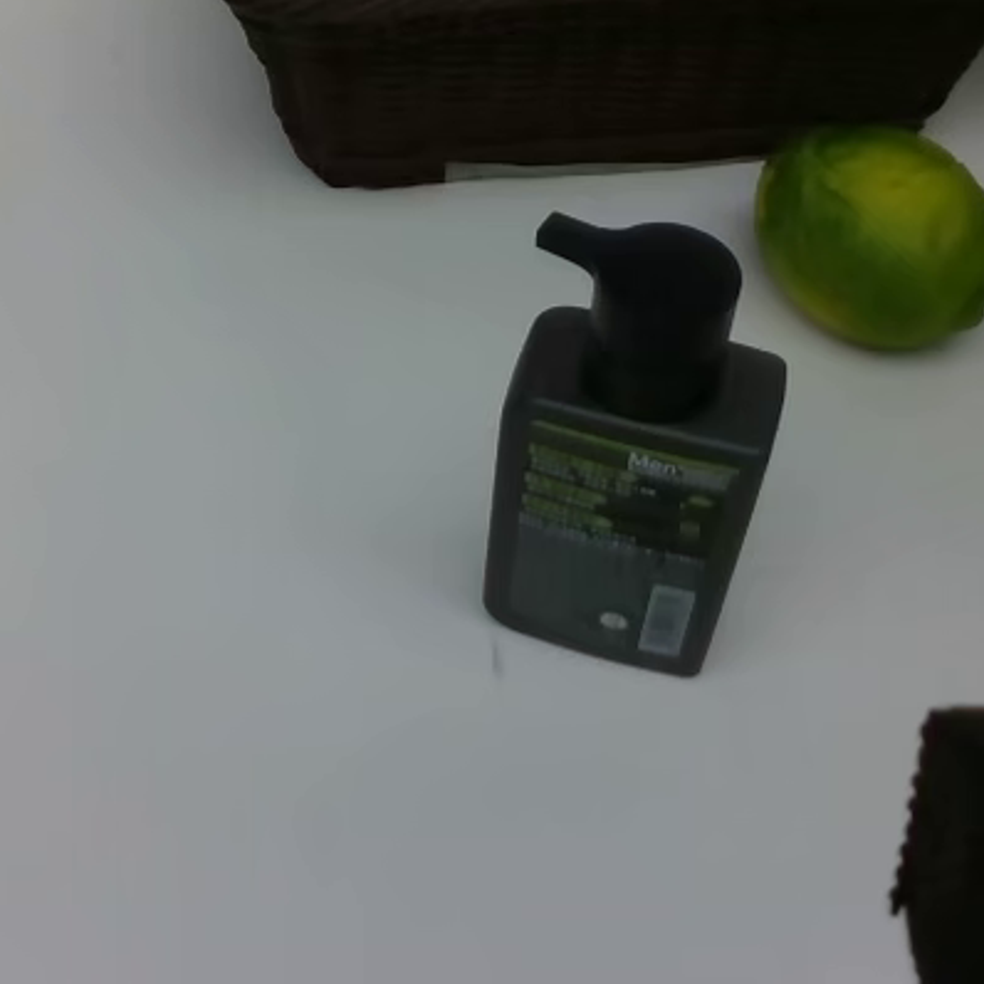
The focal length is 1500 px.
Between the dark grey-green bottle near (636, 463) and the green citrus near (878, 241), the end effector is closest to the dark grey-green bottle.
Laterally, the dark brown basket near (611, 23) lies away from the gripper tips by 74mm to the right.
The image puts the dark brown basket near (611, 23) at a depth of 479mm.
